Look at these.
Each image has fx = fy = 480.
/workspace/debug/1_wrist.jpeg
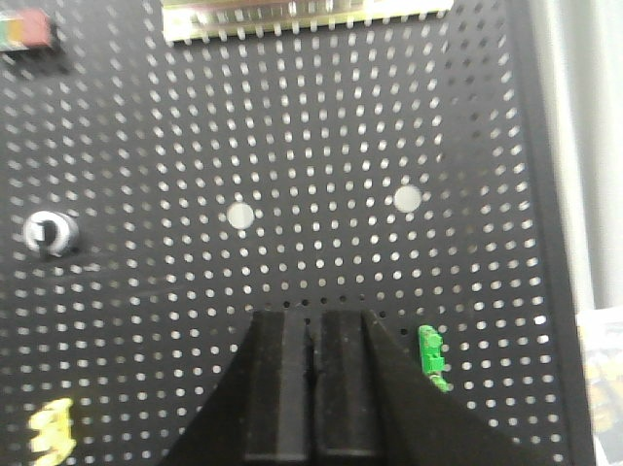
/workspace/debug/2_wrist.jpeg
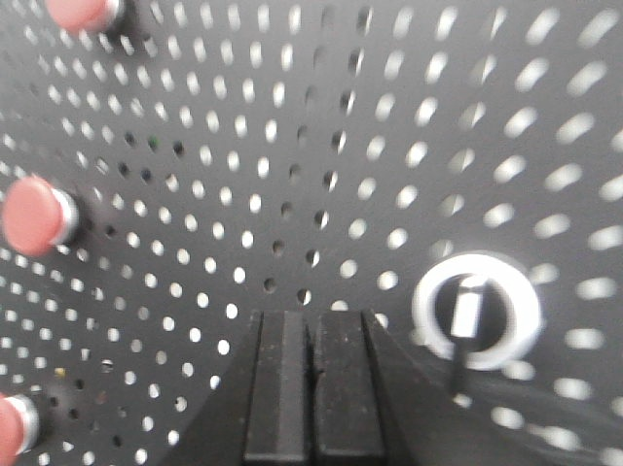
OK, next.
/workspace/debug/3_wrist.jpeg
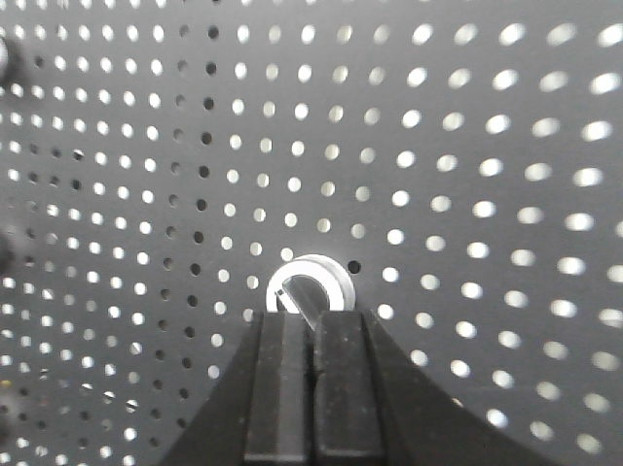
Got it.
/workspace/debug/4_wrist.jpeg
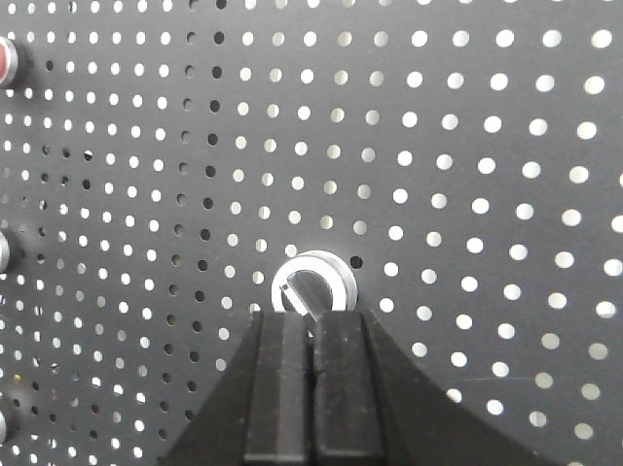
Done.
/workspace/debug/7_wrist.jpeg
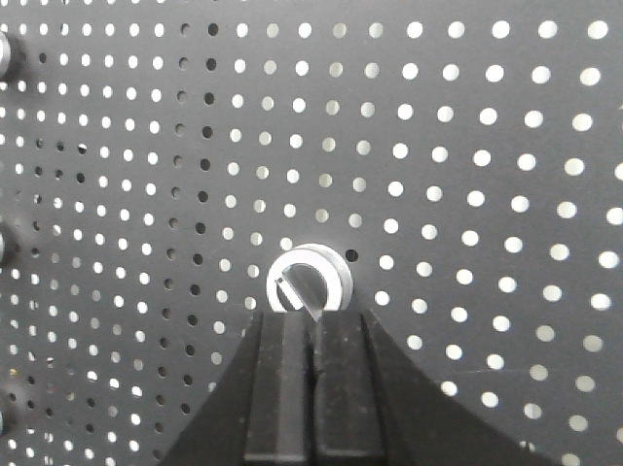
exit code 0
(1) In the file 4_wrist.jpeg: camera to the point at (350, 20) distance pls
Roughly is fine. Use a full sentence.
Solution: The distance from the camera to the point at (350, 20) is 205 mm.
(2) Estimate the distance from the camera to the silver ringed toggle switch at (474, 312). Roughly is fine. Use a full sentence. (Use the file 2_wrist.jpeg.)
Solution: Along the camera's viewing axis, the silver ringed toggle switch at (474, 312) is 151 mm out.
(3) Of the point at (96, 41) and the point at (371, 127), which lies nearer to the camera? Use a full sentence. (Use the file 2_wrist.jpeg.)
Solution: Measured from the camera, the closer of the point at (96, 41) and the point at (371, 127) is the point at (371, 127).
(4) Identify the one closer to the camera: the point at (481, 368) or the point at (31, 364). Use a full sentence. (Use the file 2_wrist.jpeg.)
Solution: Between the point at (481, 368) and the point at (31, 364), the one that comes first in depth is the point at (481, 368).
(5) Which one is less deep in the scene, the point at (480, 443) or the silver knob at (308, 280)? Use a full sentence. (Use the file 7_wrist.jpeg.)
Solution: Between the point at (480, 443) and the silver knob at (308, 280), the lens is nearest to the point at (480, 443).
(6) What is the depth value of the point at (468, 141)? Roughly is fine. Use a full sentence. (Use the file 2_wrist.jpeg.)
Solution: Measured from the camera, the point at (468, 141) is 171 mm away.
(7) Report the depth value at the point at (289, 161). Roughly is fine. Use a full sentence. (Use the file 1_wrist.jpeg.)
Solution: Seen from the camera, the point at (289, 161) lies at a depth of 408 mm.
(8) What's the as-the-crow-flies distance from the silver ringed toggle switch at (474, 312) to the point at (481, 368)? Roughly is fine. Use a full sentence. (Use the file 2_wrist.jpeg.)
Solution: The segment joining the silver ringed toggle switch at (474, 312) and the point at (481, 368) has a length of 28 mm.
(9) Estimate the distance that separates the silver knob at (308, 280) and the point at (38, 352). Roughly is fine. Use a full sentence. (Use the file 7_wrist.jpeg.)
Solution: The distance of the silver knob at (308, 280) from the point at (38, 352) is about 187 mm.
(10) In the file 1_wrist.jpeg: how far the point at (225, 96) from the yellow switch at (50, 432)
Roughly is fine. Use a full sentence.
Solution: The point at (225, 96) and the yellow switch at (50, 432) sit about 300 mm from each other.
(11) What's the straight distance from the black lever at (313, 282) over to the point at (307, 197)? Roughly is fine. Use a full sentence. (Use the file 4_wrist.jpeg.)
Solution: The vector from the black lever at (313, 282) to the point at (307, 197) has a length of 40 mm.
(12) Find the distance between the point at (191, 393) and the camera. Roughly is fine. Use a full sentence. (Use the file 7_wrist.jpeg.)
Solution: The point at (191, 393) is at a depth of 249 mm.
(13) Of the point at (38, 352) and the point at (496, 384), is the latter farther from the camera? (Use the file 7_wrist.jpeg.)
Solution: no
